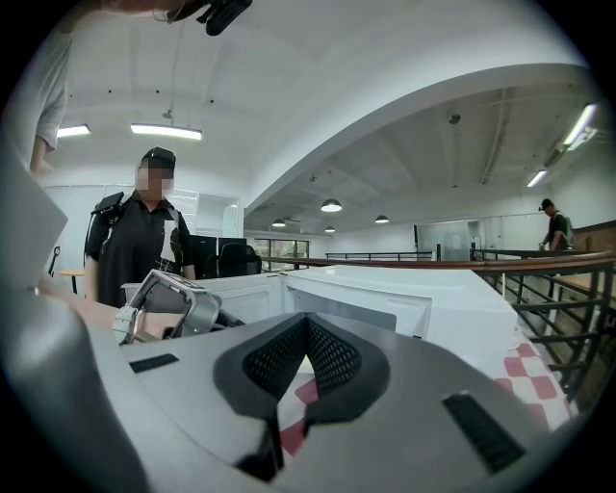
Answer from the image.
Give me the depth of the spot at [348, 154].
A. 11 feet
B. 3 feet
C. 5 feet
D. 7 feet
=> A
I need to know which is nearer the camera, the spot at [209, 159] or the microwave at pixel [384, 294].
A. the microwave at pixel [384, 294]
B. the spot at [209, 159]
=> A
How far do you reckon the spot at [259, 262] is from the spot at [334, 163]?
A. 6 feet
B. 11 feet
=> B
Is the spot at [329, 186] or the spot at [265, 219] the nearer one?
A. the spot at [329, 186]
B. the spot at [265, 219]
=> A
is the camera less than 5 feet away from the spot at [268, 193]
A. No
B. Yes
=> A
Based on this photo, what's the distance between the spot at [209, 159] and the microwave at pixel [384, 294]?
A. 6 feet
B. 13 feet
C. 27 feet
D. 3 feet
=> B
Looking at this photo, what's the depth of the spot at [334, 163]?
A. 92 feet
B. 46 feet
C. 23 feet
D. 12 feet
=> D
Depth to the spot at [259, 262], please.
A. 2 feet
B. 8 feet
C. 5 feet
D. 3 feet
=> C
